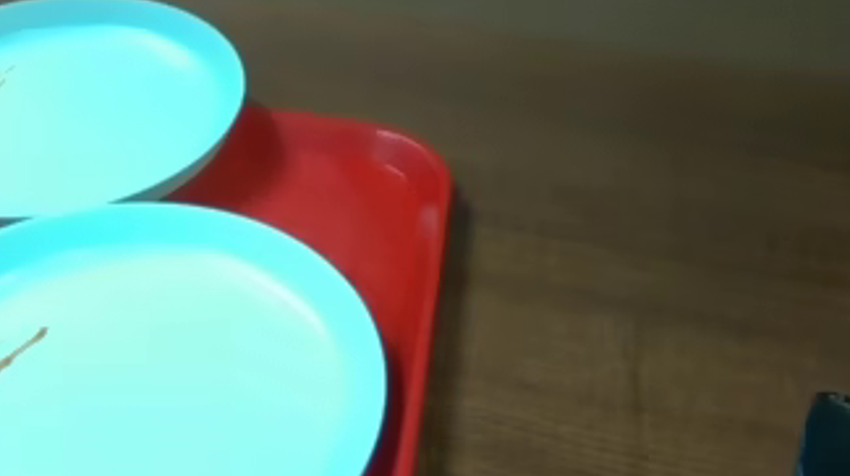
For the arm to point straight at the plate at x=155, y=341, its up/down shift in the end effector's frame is 138mm down.
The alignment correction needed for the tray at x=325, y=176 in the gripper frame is 35mm left and 134mm down.
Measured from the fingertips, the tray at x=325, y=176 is 338mm away.
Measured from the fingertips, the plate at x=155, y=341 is 247mm away.
